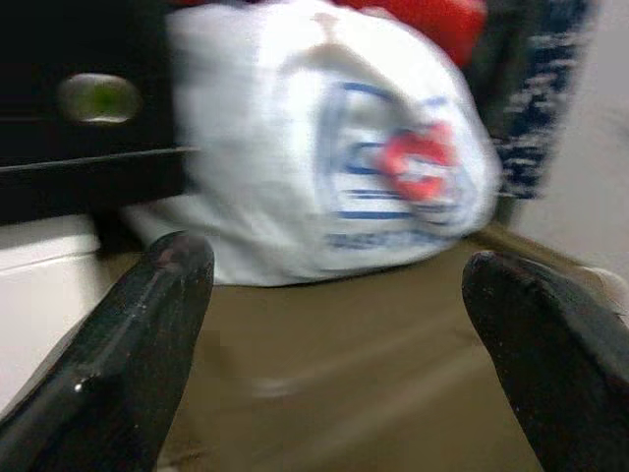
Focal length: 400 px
Along the camera's viewing axis, point (398, 254) is 338 millimetres out.
The camera depth at point (173, 294) is 72 millimetres.
From where the picture was taken, point (602, 399) is about 57 millimetres away.
